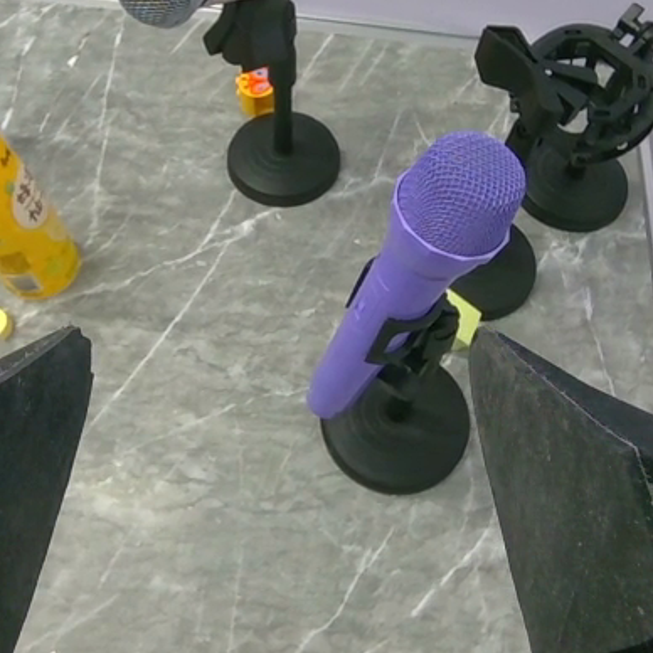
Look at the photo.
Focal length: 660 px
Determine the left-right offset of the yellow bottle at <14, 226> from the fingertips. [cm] Around 20.9 cm left.
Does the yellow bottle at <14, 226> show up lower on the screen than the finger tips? No.
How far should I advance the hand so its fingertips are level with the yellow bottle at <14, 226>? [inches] Still 9.6 in.
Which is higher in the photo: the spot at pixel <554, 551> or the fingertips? In the photo, the fingertips appear higher than the spot at pixel <554, 551>.
